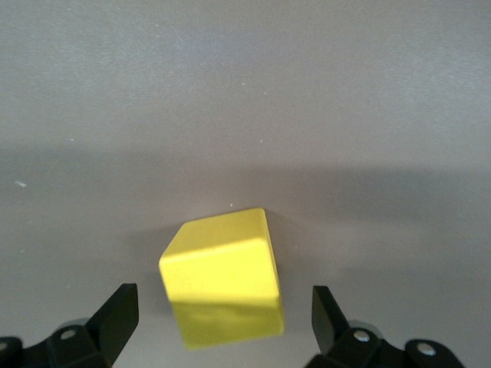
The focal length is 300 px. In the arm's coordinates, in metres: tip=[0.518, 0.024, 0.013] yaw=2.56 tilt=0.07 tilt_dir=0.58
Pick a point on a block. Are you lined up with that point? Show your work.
Block: at (221, 278)
Going straight down, the gripper lands at: (227, 293)
Gap right in the picture: about 0.001 m
Gap up in the picture: about 0.024 m
Picture right, in the arm's axes = (cos(yaw), sin(yaw)) = (cos(2.56), sin(2.56)) = (-0.836, 0.549)
Picture up, in the arm's axes = (-sin(yaw), cos(yaw)) = (-0.549, -0.836)
Move = gap right * picture right + gap up * picture up = 0.001 * (-0.836, 0.549) + 0.024 * (-0.549, -0.836) = (-0.014, -0.020) m
Goal = tip + move = (0.518, 0.024) + (-0.014, -0.020) = (0.504, 0.004) m
Distance to move = sqrt((-0.014)^2 + (-0.020)^2) = 0.024 m
Lined up (within 0.02 m)? 0.024 >= 0.02, so no
